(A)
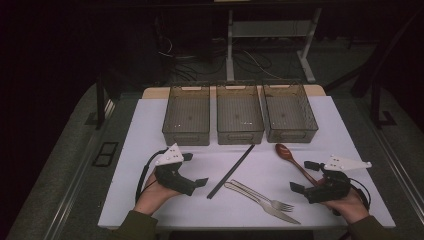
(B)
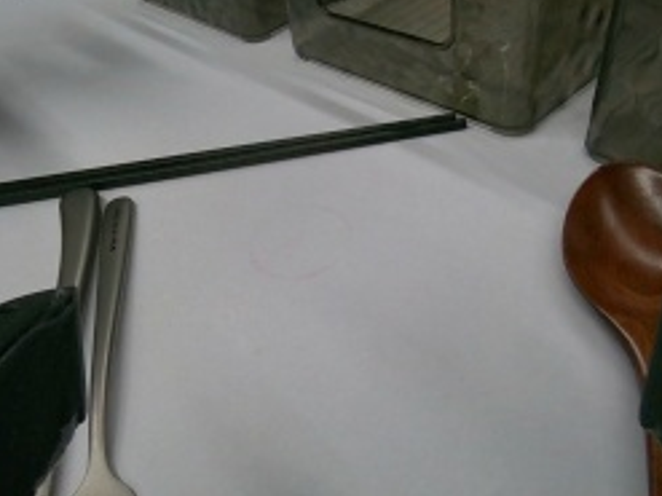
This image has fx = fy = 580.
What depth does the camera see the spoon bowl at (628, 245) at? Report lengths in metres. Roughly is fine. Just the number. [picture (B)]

0.18

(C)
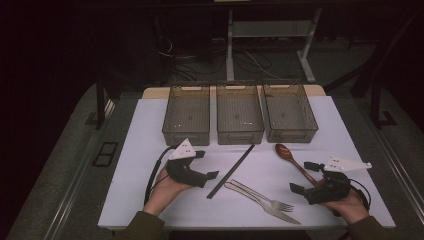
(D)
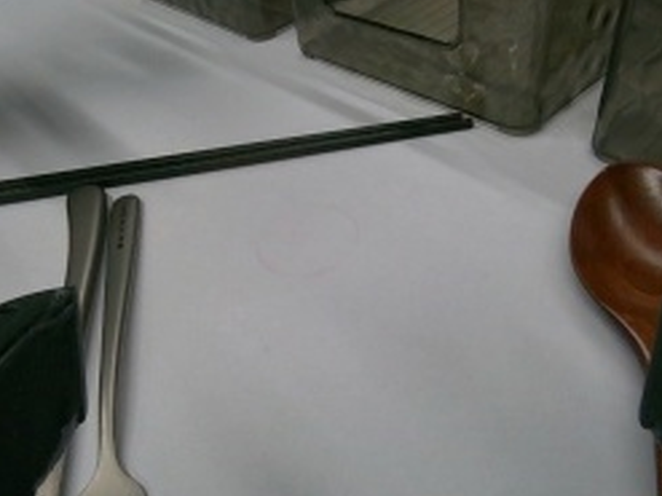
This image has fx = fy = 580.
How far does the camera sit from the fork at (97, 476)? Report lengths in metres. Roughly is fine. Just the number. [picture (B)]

0.16

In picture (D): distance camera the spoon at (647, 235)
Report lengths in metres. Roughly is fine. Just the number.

0.18

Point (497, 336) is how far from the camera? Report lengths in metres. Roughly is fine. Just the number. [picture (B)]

0.18

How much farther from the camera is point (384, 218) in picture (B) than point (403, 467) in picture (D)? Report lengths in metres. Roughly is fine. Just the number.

0.07

